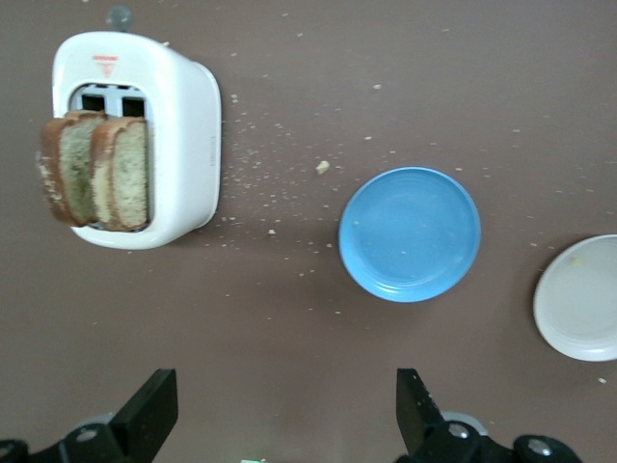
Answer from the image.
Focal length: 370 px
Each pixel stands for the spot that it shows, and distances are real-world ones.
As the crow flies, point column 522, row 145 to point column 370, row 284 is 289 millimeters.
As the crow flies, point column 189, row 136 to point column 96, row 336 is 413 millimeters.
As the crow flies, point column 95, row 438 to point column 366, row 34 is 528 millimeters.
